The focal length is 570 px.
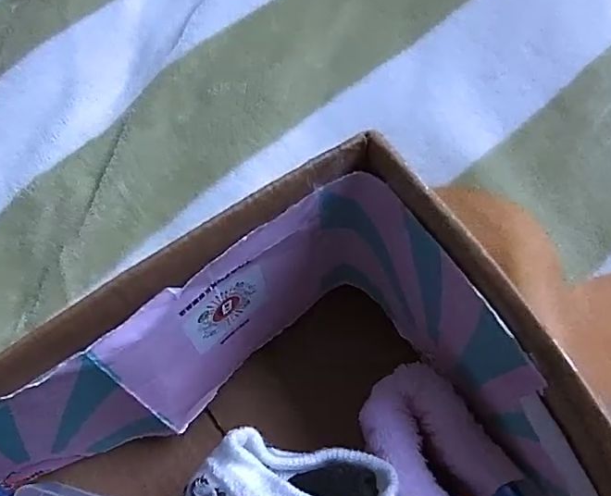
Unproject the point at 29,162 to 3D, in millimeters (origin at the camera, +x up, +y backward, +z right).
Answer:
(48, -266, -140)

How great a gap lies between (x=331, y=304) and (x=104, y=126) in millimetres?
148

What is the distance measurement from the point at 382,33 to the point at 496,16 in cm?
6.2

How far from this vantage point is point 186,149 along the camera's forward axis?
261 mm

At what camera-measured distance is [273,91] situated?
26.9 centimetres

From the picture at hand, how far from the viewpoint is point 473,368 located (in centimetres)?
17.5

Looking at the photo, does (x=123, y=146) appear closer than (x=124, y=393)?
No

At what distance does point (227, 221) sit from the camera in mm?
149

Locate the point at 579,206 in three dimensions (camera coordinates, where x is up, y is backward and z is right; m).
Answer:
(0.022, -0.243, 0.128)

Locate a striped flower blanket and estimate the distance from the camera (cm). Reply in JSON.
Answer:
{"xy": [244, 18], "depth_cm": 28.4}

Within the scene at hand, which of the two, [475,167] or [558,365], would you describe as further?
[475,167]

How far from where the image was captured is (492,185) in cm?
24.9

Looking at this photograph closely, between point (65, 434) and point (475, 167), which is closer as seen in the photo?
point (65, 434)

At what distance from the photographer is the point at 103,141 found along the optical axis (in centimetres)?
27.0

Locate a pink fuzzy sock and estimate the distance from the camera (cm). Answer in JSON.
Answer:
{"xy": [439, 463], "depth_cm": 17.3}

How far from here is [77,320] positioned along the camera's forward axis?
0.456 ft

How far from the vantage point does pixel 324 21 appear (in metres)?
0.280

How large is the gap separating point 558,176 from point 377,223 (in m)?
0.121

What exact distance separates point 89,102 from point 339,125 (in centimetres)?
13.0
